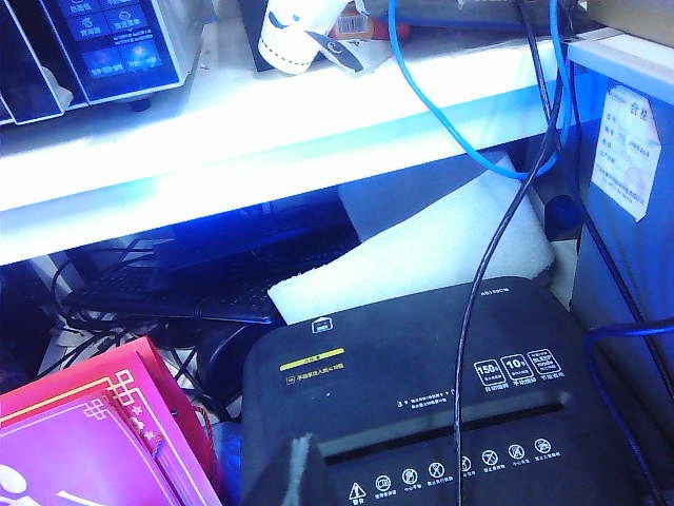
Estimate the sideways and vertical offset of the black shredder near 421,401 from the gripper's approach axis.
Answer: Move 2.9 inches right and 10.0 inches down.
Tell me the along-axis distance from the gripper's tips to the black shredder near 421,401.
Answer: Around 9.2 inches to go.
